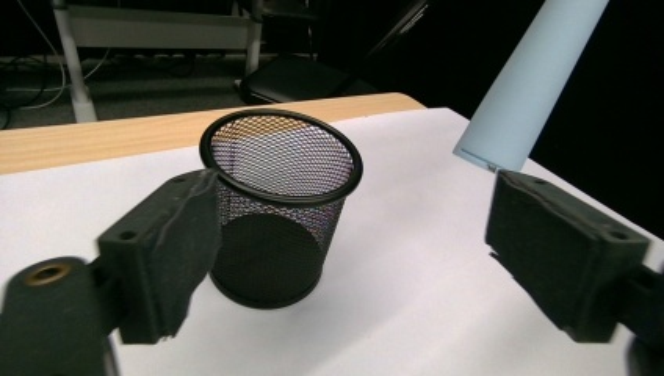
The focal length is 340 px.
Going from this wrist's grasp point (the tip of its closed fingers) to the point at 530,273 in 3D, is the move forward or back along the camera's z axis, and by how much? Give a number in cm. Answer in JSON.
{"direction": "back", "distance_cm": 2.8}

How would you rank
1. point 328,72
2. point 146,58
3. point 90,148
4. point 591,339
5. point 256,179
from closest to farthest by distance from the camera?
point 591,339 < point 256,179 < point 90,148 < point 328,72 < point 146,58

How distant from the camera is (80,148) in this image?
32.7cm

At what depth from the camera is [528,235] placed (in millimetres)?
84

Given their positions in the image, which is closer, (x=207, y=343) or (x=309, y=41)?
(x=207, y=343)

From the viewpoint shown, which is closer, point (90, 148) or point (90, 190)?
point (90, 190)

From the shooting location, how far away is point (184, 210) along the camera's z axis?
79 mm

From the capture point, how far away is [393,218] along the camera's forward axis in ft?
1.05

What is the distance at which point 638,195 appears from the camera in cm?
60.1

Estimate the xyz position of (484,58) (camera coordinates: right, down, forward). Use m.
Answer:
(0.367, -0.312, 0.813)

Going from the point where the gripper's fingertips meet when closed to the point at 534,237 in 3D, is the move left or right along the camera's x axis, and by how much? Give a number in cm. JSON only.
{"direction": "right", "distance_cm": 3.9}

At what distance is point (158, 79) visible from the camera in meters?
1.72

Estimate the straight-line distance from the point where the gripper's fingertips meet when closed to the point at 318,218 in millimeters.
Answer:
71

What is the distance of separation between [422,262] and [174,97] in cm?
164.9

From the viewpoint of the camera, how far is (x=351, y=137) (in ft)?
1.36

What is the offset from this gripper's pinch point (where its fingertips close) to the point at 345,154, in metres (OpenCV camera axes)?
(-0.002, -0.023, 0.099)

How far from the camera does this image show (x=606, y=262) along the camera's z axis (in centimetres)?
6.6

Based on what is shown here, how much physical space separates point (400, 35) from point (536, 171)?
0.45 metres

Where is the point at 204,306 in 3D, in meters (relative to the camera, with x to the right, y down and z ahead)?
(-0.080, 0.074, 0.212)

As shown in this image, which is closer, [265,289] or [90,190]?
[265,289]

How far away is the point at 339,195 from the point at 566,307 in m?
0.11

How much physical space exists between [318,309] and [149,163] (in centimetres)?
19.9

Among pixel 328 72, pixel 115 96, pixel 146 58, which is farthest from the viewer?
pixel 146 58

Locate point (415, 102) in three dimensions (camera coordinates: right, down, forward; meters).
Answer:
(0.149, -0.152, 0.603)

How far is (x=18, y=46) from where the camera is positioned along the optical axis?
1.42m

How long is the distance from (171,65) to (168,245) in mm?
2111
